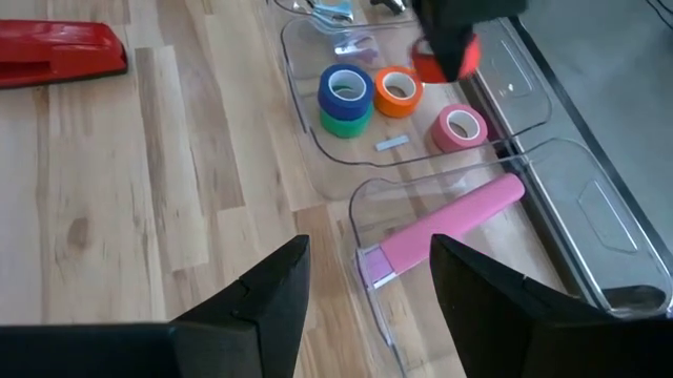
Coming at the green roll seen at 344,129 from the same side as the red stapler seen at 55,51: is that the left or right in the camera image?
Left.
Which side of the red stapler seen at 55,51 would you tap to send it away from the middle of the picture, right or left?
Right.
